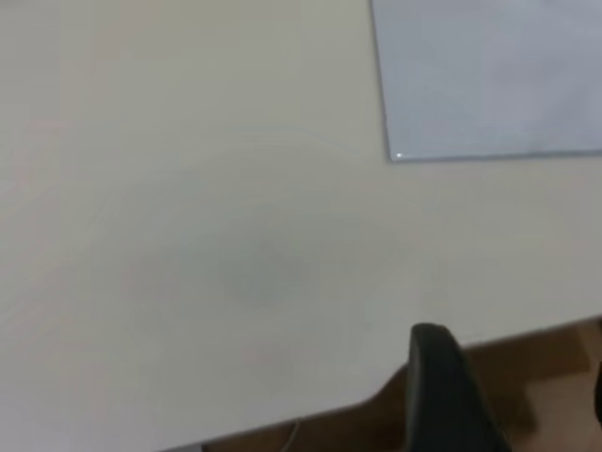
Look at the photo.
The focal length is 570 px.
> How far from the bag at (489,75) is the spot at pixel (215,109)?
10.7 inches
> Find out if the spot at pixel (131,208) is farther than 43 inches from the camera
no
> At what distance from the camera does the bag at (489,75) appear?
22.5 inches
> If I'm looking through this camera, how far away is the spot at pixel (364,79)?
22.7 inches
